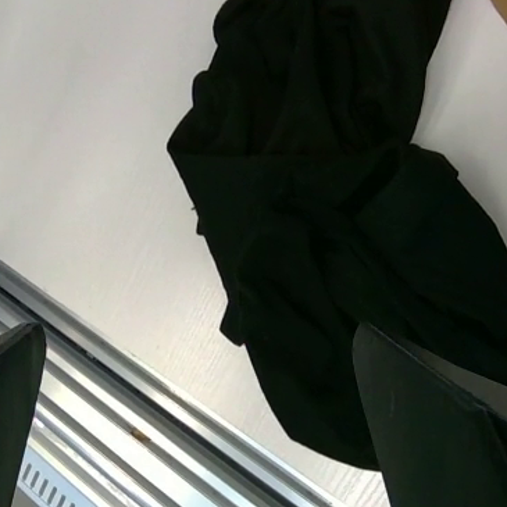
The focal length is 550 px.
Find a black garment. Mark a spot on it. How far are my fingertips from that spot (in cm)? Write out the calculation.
Where the fingertips would meet: at (197, 336), depth ≈ 14.9 cm
Black garment: at (339, 225), depth ≈ 31.2 cm
Forward = object depth − fingertip depth = 31.2 − 14.9 = 16.3 cm
Right of the fingertips ≈ 7.9 cm
Down from the fingertips ≈ -4.2 cm
Total distance = √(forward² + right² + down²) = √(16.3² + 7.9² + (-4.2)²) = 18.6 cm
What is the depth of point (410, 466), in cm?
11.2
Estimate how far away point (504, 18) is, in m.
0.319
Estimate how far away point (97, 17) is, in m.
0.449
